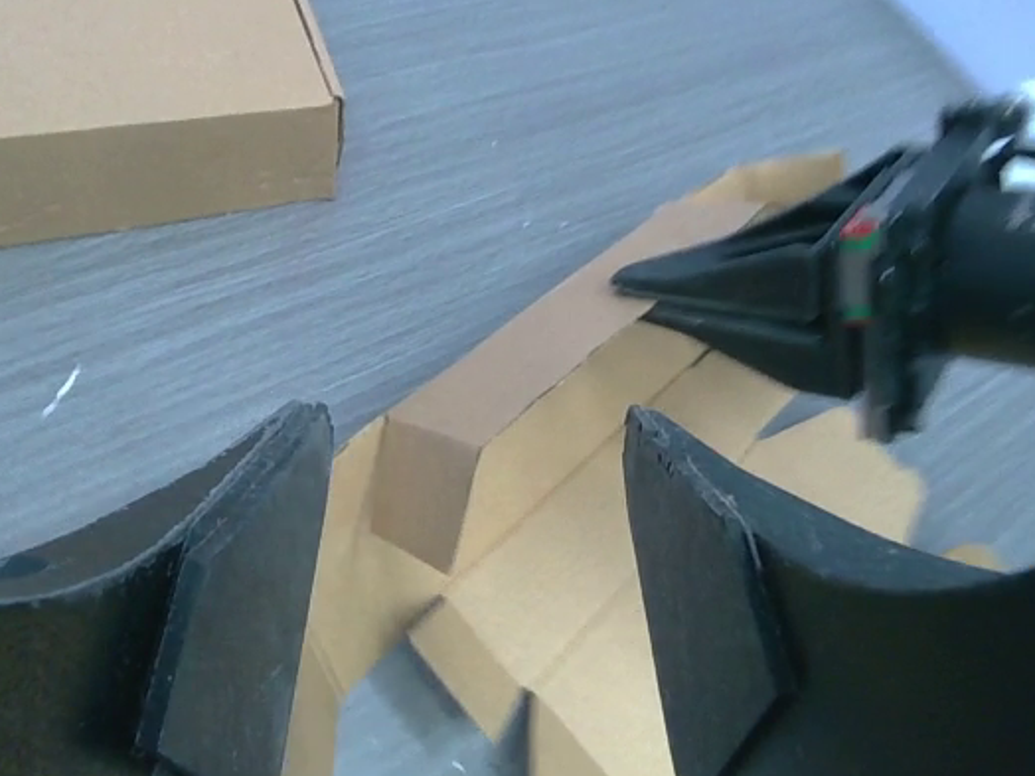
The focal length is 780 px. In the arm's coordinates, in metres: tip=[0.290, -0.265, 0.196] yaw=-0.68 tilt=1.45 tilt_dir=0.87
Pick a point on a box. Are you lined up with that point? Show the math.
Box: at (93, 56)
Spot straight below the gripper: (380, 622)
Error right in the image: about -0.143 m
Error up in the image: about 0.207 m
Image right, in the arm's axes = (cos(yaw), sin(yaw)) = (cos(-0.68), sin(-0.68)) = (0.778, -0.629)
Image up, in the arm's axes = (-sin(yaw), cos(yaw)) = (0.629, 0.778)
Move = error right * image right + error up * image up = -0.143 * (0.778, -0.629) + 0.207 * (0.629, 0.778) = (0.019, 0.251) m
New position = tip + move = (0.290, -0.265) + (0.019, 0.251) = (0.309, -0.014) m
Distance to move = sqrt(0.019^2 + 0.251^2) = 0.252 m
Lined up (within 0.02 m)? 0.252 >= 0.02, so no
